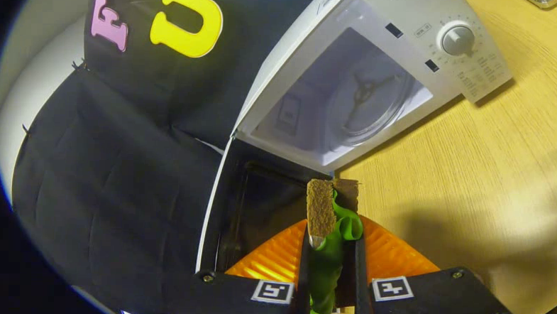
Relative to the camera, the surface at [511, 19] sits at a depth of 17 centimetres.
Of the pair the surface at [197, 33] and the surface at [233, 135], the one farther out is the surface at [197, 33].
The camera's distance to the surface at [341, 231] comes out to 12 centimetres.
